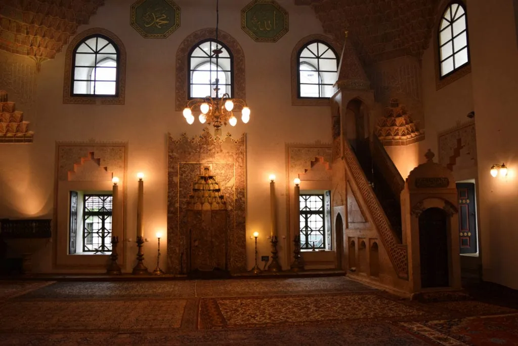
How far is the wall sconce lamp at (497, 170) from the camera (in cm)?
674.2
